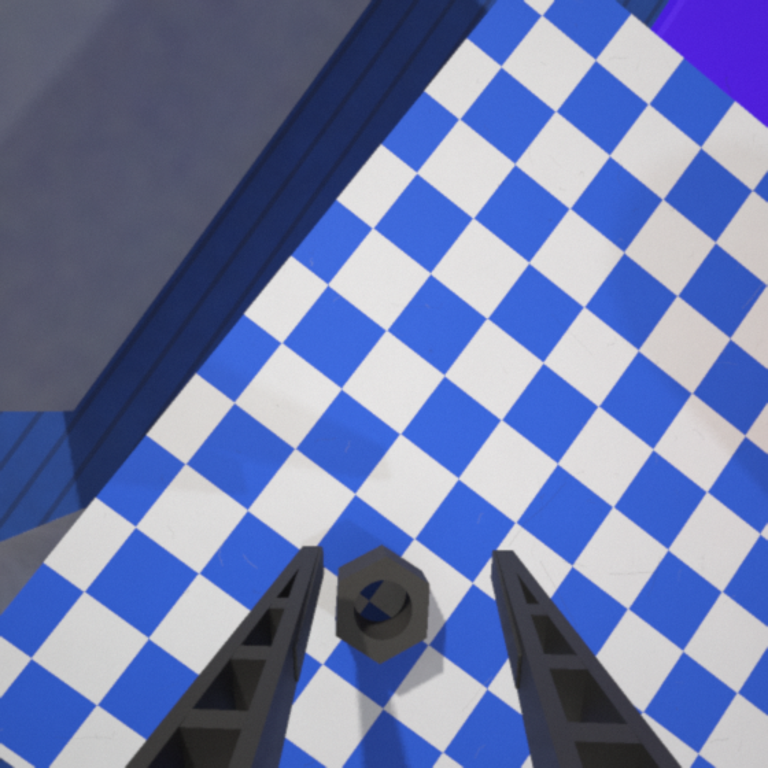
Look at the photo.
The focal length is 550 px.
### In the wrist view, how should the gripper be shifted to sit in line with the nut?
5 millimetres left, 32 millimetres down

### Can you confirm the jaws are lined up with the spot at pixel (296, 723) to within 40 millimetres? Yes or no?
No

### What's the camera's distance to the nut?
About 158 millimetres

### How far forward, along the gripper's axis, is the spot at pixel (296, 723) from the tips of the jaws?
About 7 millimetres

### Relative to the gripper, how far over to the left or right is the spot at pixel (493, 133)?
26 millimetres right

